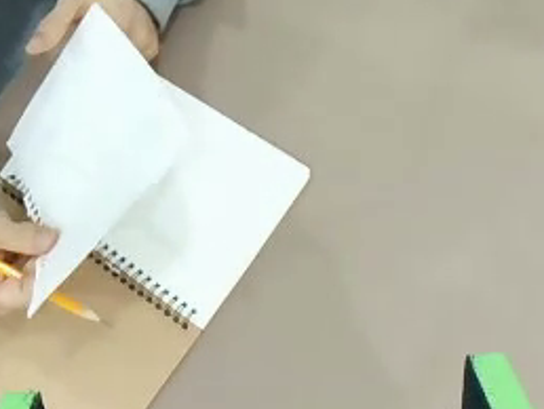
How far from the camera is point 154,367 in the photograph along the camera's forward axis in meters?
0.54

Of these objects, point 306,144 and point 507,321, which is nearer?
point 507,321

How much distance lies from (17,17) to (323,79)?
0.39 m

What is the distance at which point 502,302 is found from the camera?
532 millimetres

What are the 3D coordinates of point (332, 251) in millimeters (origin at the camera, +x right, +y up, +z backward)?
(44, -35, -552)

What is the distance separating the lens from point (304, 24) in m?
0.59

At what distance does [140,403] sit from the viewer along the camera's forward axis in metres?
0.54

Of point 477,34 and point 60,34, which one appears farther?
point 477,34

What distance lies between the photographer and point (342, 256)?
0.55 metres

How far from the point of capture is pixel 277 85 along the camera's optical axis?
1.911 feet

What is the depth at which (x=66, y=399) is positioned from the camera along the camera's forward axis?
0.55 meters

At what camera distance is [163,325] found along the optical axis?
0.55 metres

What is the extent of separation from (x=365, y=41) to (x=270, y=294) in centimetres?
20.8

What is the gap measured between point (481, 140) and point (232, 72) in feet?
0.65

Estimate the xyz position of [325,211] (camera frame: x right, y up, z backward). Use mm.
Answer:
(40, -6, -559)

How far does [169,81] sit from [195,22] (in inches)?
2.14

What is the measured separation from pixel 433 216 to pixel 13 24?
504 mm

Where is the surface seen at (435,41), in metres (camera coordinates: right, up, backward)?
(0.129, 0.125, -0.576)

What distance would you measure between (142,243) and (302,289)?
0.12m

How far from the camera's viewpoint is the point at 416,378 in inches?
20.78
